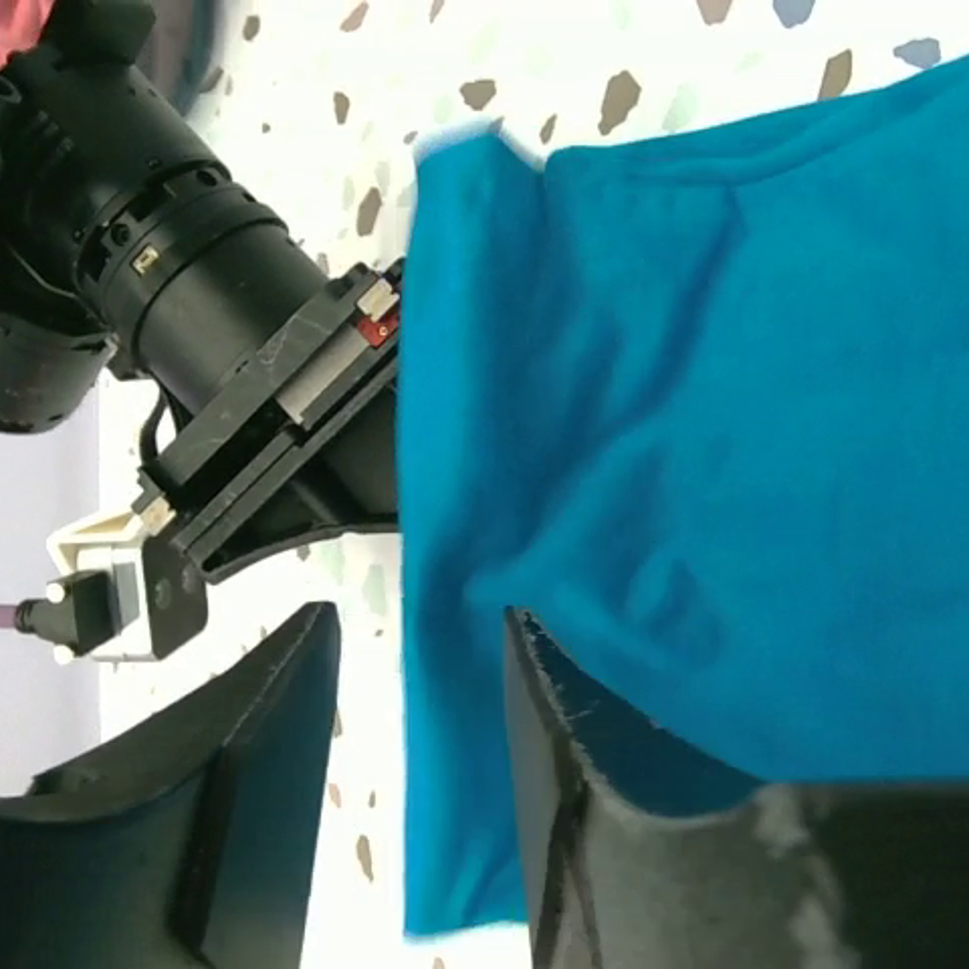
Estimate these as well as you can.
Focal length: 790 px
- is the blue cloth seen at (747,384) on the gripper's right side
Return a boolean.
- True
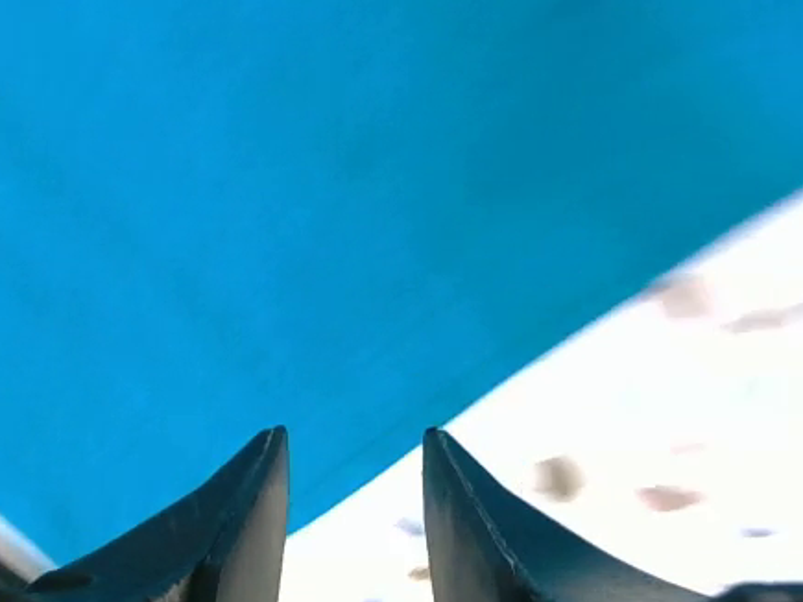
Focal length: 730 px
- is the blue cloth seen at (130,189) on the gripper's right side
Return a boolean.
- False
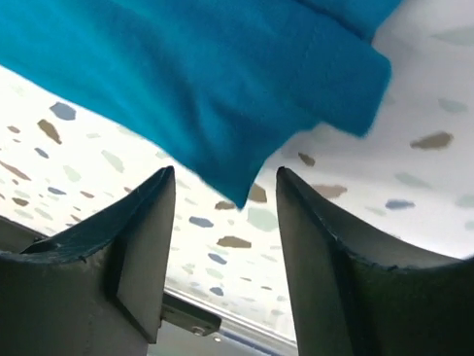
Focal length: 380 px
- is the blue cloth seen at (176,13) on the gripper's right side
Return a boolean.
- False
